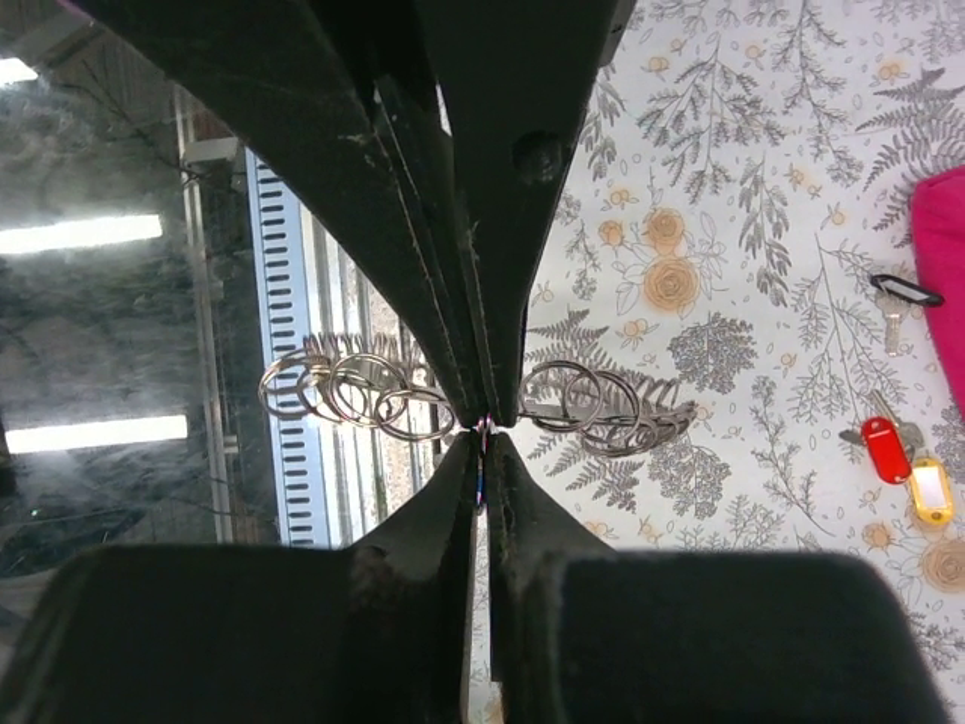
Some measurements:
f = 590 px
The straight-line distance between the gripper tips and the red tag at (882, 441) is 0.392 metres.
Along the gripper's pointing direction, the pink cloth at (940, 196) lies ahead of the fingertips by 0.257 metres.
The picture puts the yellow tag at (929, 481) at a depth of 0.417 metres.
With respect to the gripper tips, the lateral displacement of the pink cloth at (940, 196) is 0.301 metres right.
